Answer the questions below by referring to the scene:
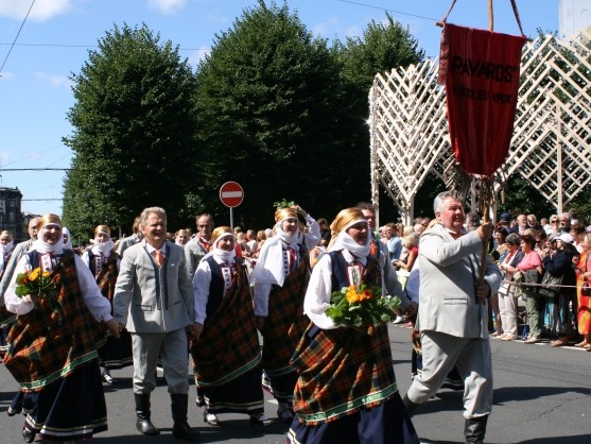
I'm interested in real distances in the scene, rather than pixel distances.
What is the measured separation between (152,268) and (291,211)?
1.57 metres

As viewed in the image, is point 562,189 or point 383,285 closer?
point 383,285

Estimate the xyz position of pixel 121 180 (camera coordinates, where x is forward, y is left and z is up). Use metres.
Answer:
(32.94, 6.90, 1.66)

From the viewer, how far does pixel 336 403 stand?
5687mm

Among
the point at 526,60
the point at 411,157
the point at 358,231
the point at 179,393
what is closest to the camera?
the point at 358,231

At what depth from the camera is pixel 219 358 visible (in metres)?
7.74

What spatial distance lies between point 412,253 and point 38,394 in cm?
673

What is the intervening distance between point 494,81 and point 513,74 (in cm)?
18

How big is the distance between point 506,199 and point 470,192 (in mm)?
10167

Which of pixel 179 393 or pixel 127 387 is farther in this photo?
pixel 127 387

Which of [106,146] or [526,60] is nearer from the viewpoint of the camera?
[526,60]

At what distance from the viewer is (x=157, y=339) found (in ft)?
24.3

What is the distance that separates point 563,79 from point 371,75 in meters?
16.5

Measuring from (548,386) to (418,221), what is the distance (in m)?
8.93

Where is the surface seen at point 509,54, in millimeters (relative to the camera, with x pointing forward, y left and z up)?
(6802, -1726, 1347)

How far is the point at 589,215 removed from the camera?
36402 millimetres

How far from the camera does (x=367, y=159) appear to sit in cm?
3802

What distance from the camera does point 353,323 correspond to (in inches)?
221

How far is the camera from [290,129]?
3511 cm

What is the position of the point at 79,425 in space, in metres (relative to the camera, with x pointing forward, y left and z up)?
(6.67, 1.74, -1.64)

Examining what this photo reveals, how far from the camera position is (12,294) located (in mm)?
6997

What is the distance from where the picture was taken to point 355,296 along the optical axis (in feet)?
18.4

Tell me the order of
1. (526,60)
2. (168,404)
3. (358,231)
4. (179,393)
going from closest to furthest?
(358,231) → (179,393) → (168,404) → (526,60)
